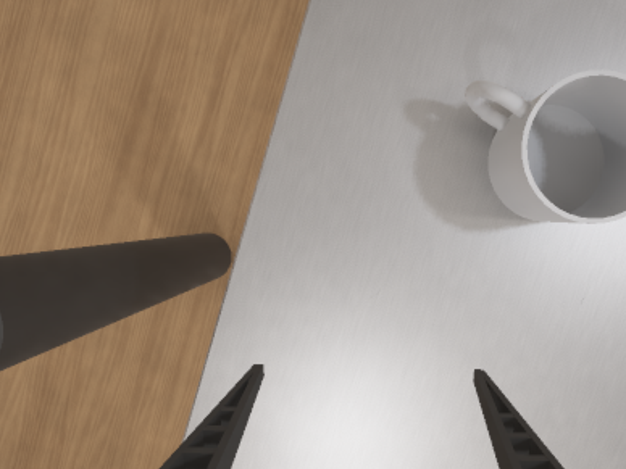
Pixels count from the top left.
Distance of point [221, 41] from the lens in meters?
Approx. 0.995m.
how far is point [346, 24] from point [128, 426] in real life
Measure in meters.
Approx. 0.927m.
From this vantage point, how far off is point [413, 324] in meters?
Approx. 0.380m.
